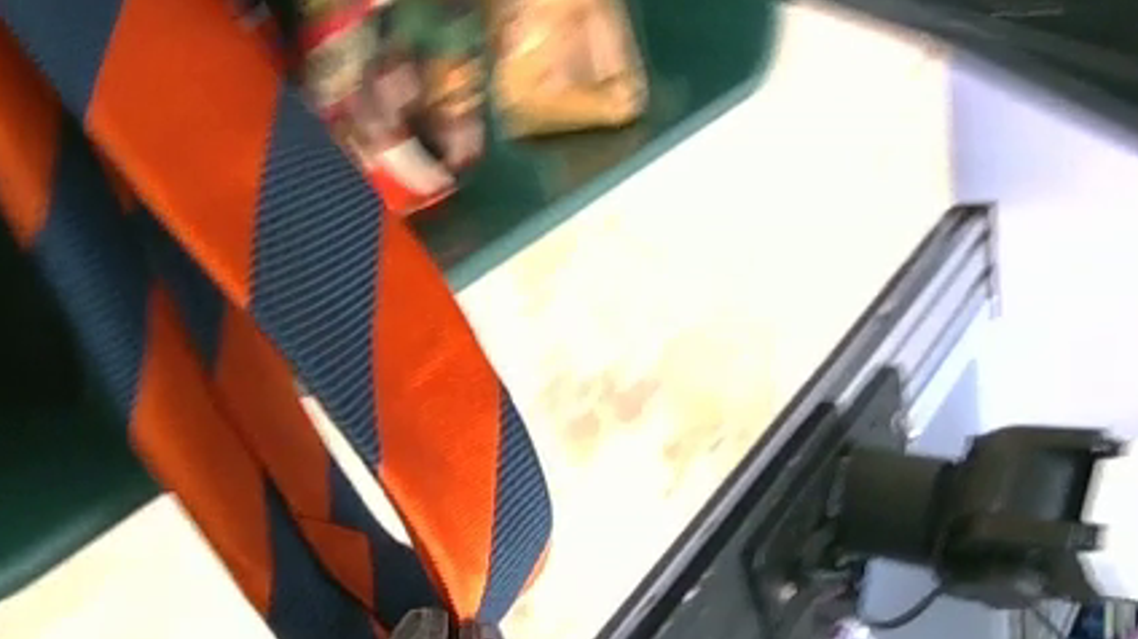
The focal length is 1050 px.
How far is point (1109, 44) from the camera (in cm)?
14.5
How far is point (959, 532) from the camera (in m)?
0.53
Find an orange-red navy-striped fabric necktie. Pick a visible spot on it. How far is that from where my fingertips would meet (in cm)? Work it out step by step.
Where the fingertips would meet: at (450, 627), depth ≈ 14.8 cm
Orange-red navy-striped fabric necktie: at (218, 256), depth ≈ 13.4 cm
Forward = object depth - fingertip depth = 13.4 - 14.8 = -1.4 cm
Right of the fingertips ≈ -2.9 cm
Down from the fingertips ≈ -5.0 cm
Distance = sqrt(forward^2 + right^2 + down^2) = sqrt((-1.4)^2 + (-2.9)^2 + (-5.0)^2) = 5.9 cm
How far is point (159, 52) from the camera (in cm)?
13.8
